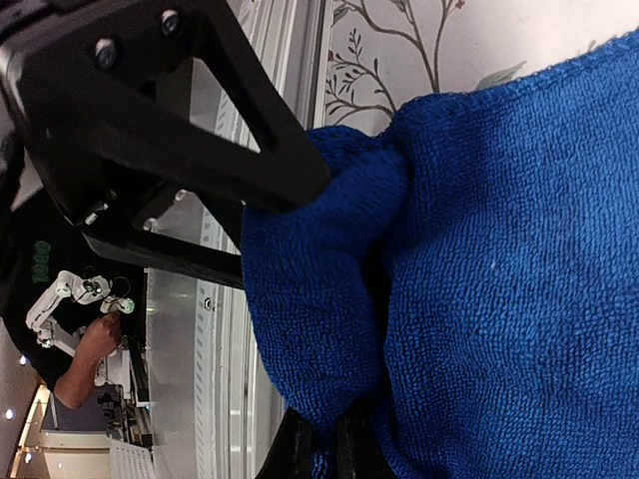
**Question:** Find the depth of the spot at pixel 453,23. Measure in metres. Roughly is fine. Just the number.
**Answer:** 0.09

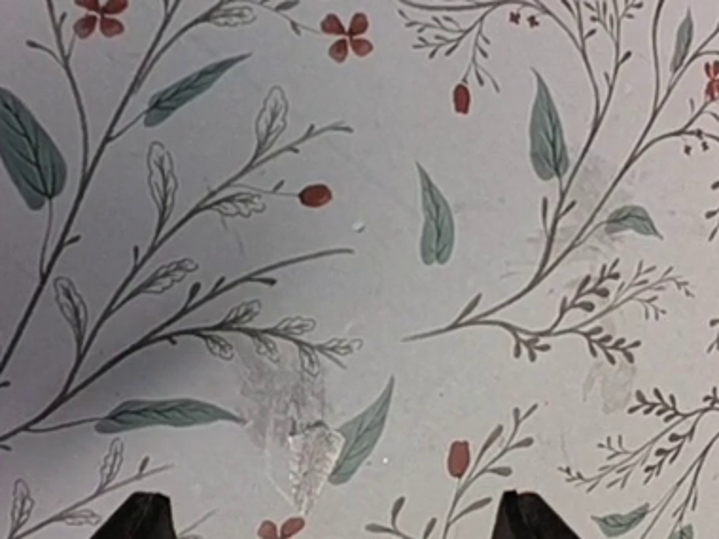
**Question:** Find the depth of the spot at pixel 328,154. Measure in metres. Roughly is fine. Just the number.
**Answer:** 0.16

